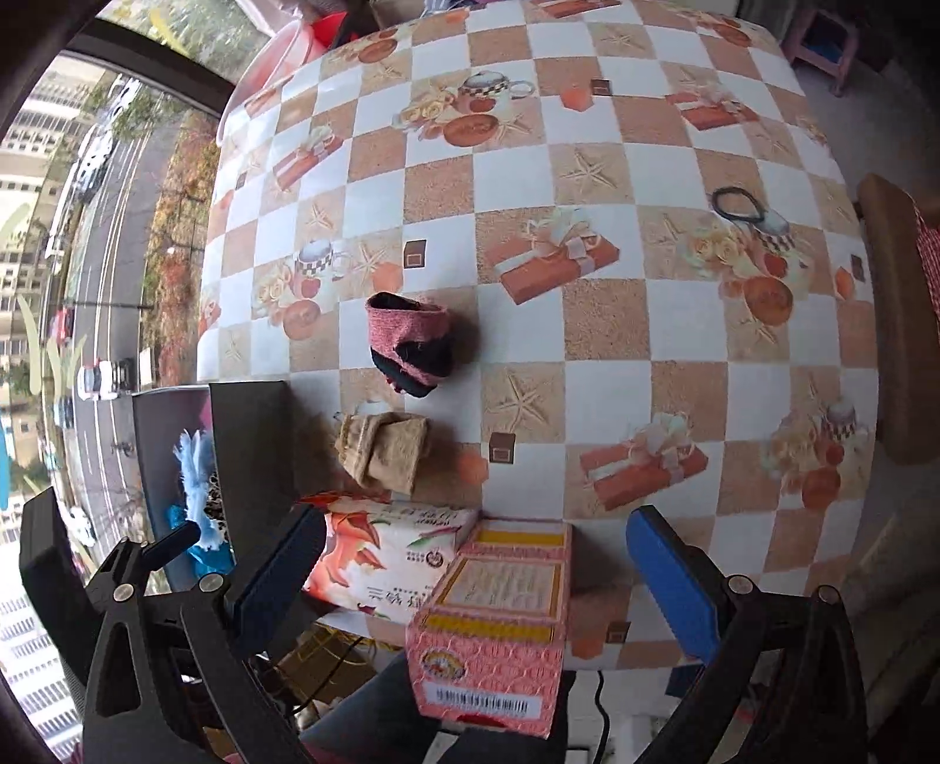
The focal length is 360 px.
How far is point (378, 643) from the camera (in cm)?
91.4
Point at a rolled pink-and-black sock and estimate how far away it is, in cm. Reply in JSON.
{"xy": [412, 341], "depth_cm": 24.6}
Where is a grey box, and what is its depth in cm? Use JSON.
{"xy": [250, 447], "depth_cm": 28.6}
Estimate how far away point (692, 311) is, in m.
0.234
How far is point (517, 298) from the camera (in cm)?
26.9
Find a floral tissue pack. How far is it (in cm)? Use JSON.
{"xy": [388, 559], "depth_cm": 24.4}
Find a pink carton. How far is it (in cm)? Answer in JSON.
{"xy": [500, 635], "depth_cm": 14.2}
